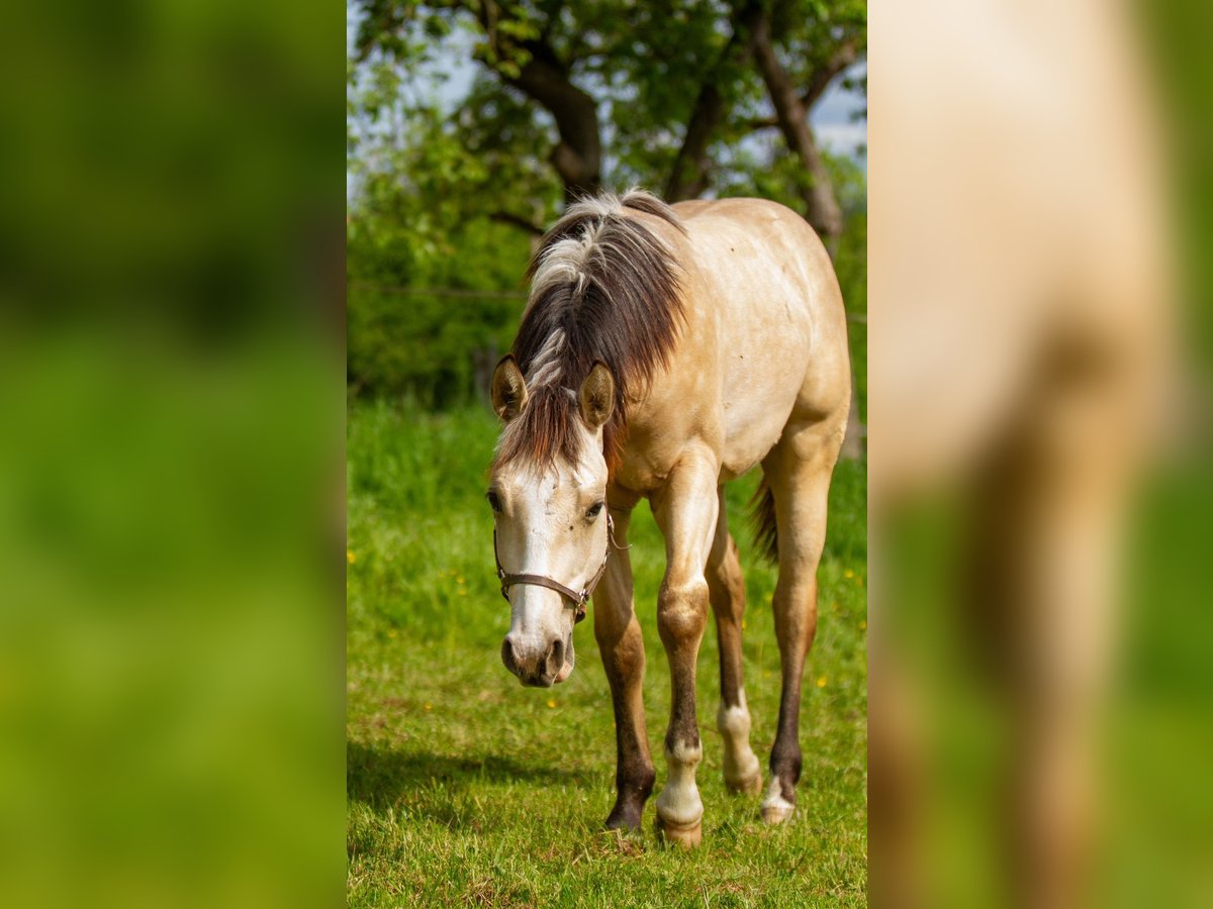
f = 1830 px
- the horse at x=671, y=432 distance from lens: 141 in
